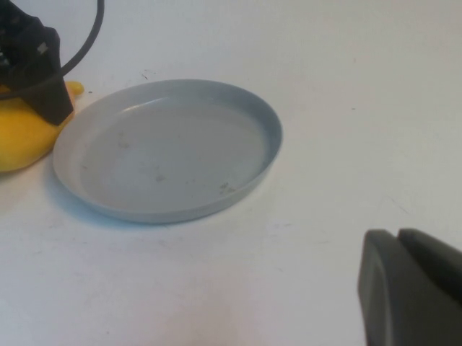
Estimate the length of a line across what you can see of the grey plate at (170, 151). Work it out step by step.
Actual span ≈ 18.1 cm
Opposite edges: (55, 173), (282, 130)
Apparent span = √((282 − 55)² + (173 − 130)²) = 231 px
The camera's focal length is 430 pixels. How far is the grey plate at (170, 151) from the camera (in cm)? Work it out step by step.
Depth = focal length × actual span ÷ apparent span = 430 × 18.1 ÷ 231 = 33.7 cm
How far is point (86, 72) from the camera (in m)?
0.476
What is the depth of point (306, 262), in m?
0.279
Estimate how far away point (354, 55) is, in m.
0.488
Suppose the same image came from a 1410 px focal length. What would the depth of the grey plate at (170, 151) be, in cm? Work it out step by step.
Depth = focal length × actual span ÷ apparent span = 1410 × 18.1 ÷ 231 = 110.5 cm
